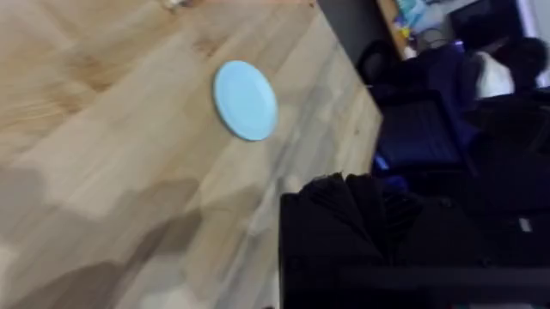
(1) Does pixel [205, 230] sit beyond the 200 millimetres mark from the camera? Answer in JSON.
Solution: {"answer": true}
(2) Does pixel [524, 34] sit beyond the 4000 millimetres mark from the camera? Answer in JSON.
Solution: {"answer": false}
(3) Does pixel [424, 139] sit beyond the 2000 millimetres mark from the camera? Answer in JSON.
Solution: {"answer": false}
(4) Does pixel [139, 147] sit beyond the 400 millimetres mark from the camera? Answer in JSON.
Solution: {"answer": false}
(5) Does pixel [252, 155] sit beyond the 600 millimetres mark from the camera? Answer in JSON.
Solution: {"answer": false}
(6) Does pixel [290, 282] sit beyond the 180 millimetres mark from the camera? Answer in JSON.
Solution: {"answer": false}
